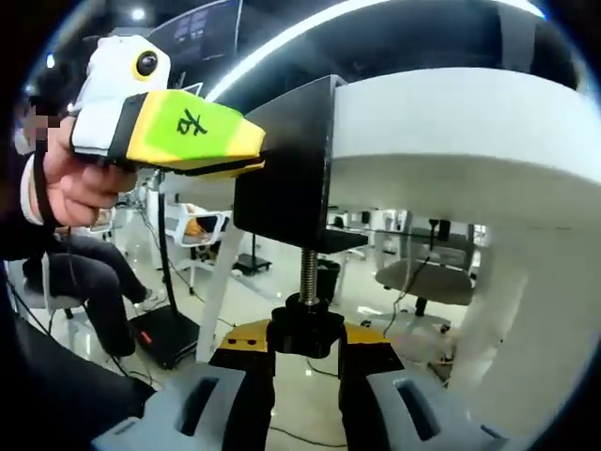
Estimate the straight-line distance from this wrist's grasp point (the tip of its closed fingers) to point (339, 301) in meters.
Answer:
1.398

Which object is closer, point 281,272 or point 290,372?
point 290,372

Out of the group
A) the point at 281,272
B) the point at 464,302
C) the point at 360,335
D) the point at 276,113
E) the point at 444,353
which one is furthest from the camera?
the point at 281,272

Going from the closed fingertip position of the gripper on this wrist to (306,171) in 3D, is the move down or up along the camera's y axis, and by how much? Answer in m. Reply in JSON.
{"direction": "up", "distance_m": 0.071}

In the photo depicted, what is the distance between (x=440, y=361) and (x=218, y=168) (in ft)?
3.794

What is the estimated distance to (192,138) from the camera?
0.164 feet

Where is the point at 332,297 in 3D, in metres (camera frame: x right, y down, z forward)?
(0.182, 0.535, 1.420)

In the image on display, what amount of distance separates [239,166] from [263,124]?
20 mm

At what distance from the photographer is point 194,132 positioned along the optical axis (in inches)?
1.97

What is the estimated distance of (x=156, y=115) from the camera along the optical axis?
42 millimetres

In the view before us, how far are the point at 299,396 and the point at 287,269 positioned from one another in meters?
1.547

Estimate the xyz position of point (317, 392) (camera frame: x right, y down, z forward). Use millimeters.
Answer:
(36, 653, 577)

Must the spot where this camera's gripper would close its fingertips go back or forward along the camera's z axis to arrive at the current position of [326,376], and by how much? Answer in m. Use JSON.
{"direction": "forward", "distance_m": 0.544}

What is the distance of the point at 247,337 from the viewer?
81mm

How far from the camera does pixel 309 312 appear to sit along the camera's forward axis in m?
0.090

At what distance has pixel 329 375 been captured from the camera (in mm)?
678

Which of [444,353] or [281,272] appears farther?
[281,272]

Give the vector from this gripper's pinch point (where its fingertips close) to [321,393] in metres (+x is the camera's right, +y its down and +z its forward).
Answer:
(0.039, 0.599, 0.445)

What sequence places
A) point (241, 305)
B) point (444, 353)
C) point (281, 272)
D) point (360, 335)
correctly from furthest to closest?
point (281, 272) → point (241, 305) → point (444, 353) → point (360, 335)

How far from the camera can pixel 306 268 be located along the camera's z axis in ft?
0.290

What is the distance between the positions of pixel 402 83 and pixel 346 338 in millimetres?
101

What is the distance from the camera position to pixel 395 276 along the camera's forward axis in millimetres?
854

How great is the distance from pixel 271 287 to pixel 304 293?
5.229 feet

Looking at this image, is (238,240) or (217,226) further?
(217,226)

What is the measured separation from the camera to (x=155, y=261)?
1.449 m

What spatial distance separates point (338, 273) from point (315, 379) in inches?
32.56

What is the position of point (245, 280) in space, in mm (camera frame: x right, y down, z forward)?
(-556, 478, 1644)
